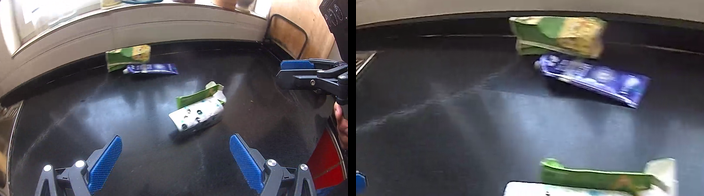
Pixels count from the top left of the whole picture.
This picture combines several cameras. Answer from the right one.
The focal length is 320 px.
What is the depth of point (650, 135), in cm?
33.7
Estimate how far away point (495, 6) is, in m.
0.490
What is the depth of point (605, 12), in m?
0.427
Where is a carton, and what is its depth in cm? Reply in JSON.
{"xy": [605, 182], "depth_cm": 27.0}
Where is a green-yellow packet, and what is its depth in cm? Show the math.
Pixel: (558, 36)
Edge pixels: (556, 52), (557, 16)
Apparent size = √((557 − 556)² + (52 − 16)²) = 36 px
Actual size ≈ 4.8 cm
Depth = focal length × actual size / apparent size = 320 × 4.8 / 36 = 42.7 cm
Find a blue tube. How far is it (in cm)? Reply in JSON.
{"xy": [595, 78], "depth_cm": 38.7}
